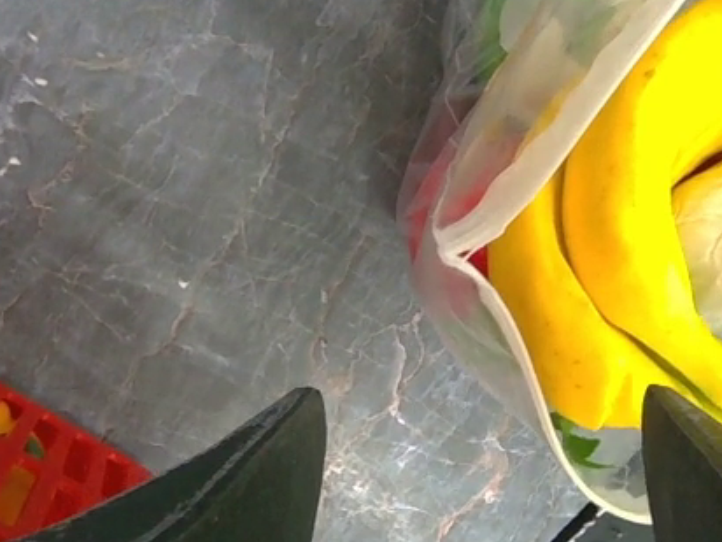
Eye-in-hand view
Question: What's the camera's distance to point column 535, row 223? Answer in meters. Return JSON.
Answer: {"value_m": 0.178}

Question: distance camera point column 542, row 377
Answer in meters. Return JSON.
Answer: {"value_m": 0.180}

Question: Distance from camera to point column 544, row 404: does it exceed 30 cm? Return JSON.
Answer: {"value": false}

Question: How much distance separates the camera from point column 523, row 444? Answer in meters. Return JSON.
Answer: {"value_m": 0.352}

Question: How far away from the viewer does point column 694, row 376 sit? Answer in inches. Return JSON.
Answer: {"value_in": 6.6}

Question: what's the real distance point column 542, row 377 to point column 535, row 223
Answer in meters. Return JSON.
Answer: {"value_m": 0.038}

